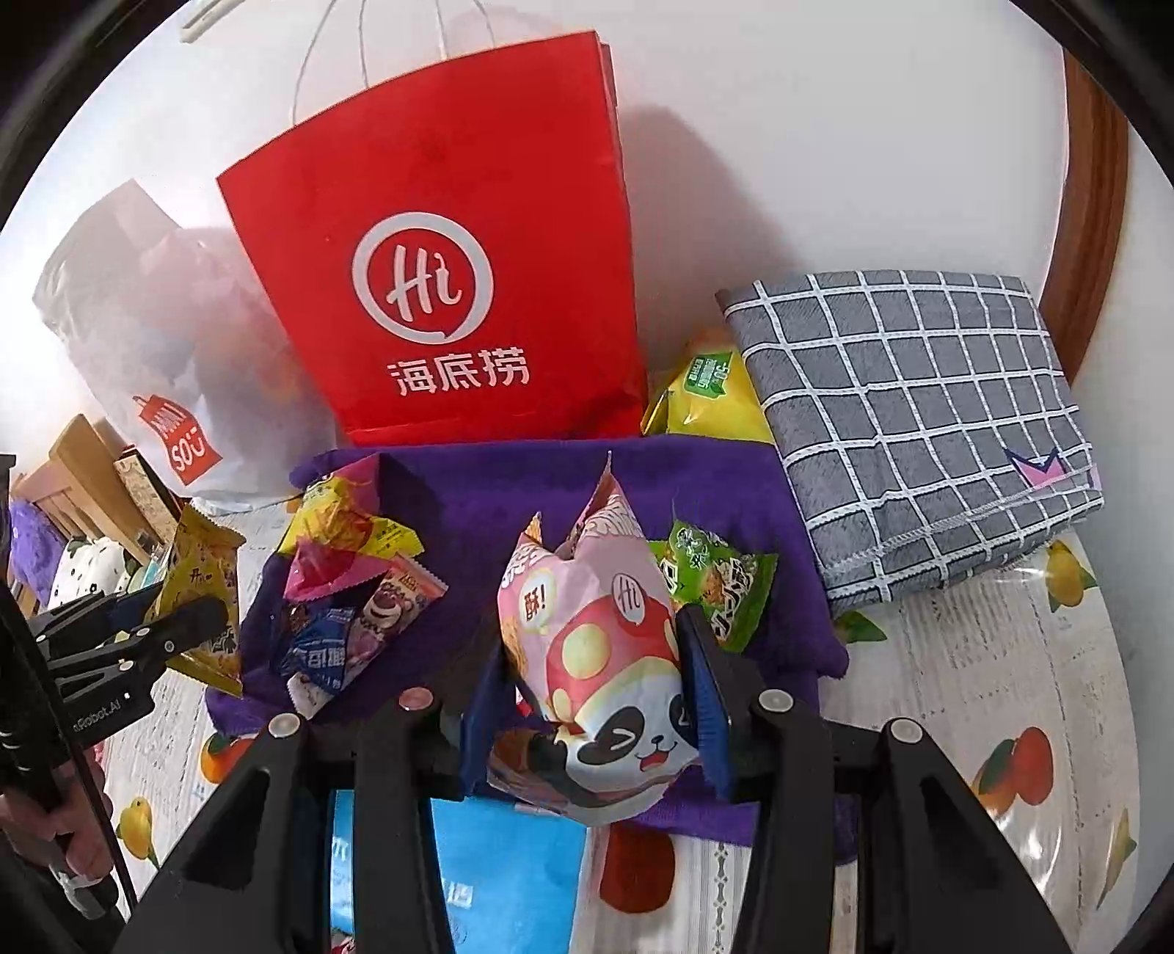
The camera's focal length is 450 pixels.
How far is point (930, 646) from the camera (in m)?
0.202
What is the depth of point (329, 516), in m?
0.239
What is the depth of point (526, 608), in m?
0.098
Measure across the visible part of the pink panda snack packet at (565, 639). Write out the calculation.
Real size ≈ 4.0 cm
Opposite edges: (502, 637), (676, 645)
Size in the image = √((676 - 502)² + (645 - 637)²) = 174 px
